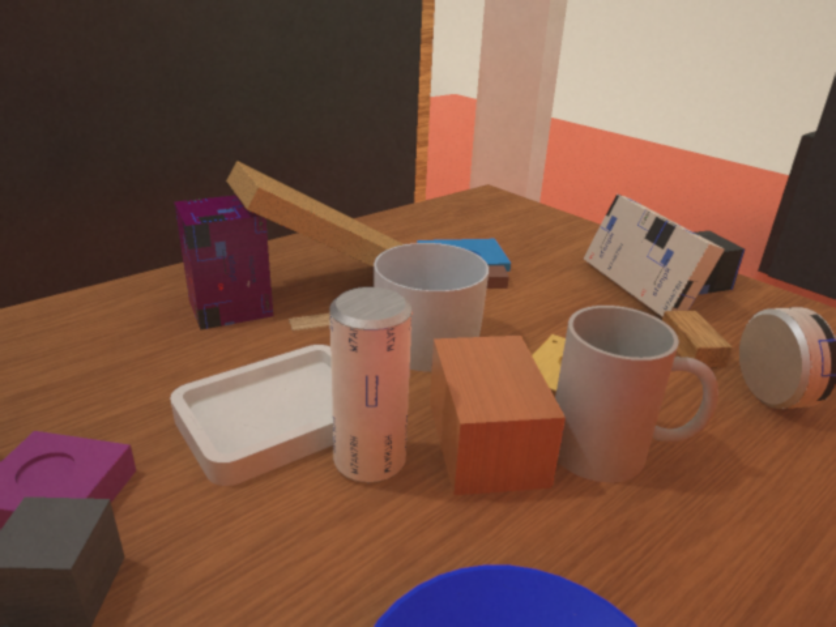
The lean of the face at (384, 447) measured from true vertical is 0 degrees.
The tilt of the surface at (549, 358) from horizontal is 0 degrees.
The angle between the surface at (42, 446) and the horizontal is 0 degrees.
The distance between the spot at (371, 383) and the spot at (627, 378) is 17 centimetres.
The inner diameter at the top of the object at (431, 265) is 10 centimetres.
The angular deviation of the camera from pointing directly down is 61 degrees.
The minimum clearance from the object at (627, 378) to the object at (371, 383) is 11 centimetres.
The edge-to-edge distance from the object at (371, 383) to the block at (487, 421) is 3 centimetres.
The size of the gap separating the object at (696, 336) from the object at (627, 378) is 13 centimetres.
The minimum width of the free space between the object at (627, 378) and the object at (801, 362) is 11 centimetres.
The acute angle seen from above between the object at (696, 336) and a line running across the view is 84 degrees.
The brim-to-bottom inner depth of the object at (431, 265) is 8 centimetres.
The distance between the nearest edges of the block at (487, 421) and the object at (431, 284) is 4 centimetres.
